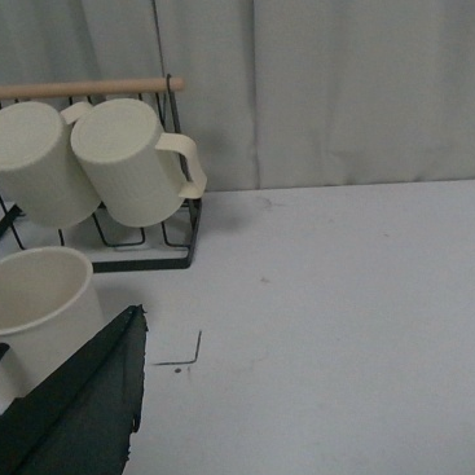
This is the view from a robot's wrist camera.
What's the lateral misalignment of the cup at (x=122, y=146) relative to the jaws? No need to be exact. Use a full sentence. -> The left/right gap between the gripper fingers and the cup at (x=122, y=146) measures 15 cm to the left.
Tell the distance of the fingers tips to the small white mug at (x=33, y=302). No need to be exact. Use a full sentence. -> From the fingertips, the distance to the small white mug at (x=33, y=302) comes to 39 cm.
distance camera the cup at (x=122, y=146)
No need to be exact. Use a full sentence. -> Measured from the camera, the cup at (x=122, y=146) is 42 cm away.
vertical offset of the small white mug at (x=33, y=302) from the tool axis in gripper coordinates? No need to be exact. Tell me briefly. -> You'd move 22 cm down.
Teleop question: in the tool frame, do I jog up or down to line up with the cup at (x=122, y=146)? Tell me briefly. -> Go down.
